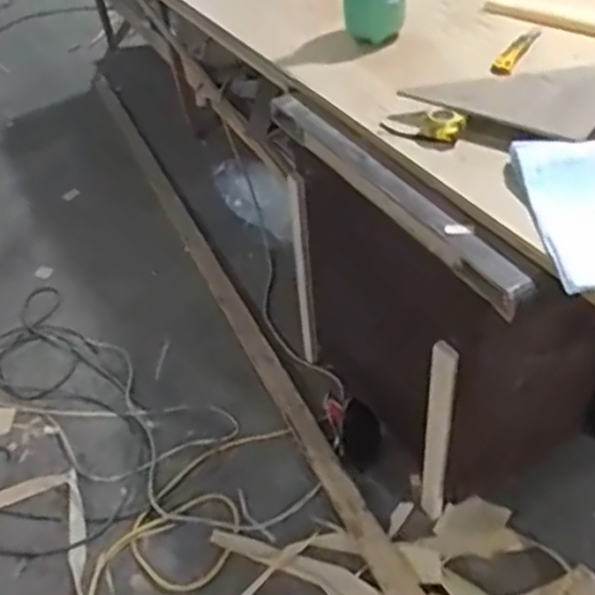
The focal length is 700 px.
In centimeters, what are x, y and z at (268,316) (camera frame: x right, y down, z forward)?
(-9.9, 6.2, 237.6)

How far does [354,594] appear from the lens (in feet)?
4.936

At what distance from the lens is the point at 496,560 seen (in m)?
1.540

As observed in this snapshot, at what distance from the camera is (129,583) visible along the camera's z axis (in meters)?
1.568

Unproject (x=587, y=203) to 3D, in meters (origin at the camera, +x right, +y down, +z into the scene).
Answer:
(0.426, -0.141, 1.067)

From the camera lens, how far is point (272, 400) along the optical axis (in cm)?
185.5

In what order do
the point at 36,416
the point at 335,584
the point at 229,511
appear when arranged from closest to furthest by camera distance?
the point at 335,584 < the point at 229,511 < the point at 36,416

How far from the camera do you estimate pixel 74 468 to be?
1.824 metres

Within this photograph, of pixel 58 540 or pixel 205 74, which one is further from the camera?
pixel 205 74

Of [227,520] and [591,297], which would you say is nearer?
[591,297]

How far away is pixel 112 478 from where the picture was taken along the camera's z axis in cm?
178.4

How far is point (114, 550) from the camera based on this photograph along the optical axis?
163.8 centimetres

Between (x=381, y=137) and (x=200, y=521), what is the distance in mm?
980

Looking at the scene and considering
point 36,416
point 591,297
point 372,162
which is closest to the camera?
point 591,297

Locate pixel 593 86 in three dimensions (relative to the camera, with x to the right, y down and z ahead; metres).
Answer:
(0.547, -0.392, 1.323)

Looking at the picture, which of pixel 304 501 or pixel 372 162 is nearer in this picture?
pixel 372 162

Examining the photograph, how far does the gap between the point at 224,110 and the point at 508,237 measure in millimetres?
1379

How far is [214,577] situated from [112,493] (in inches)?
14.28

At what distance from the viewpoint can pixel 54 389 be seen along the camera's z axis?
203.6 cm

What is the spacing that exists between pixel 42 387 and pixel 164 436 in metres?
0.497

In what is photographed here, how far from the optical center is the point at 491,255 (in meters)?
1.057

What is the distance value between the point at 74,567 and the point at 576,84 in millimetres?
1494

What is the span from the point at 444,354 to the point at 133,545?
0.879 m
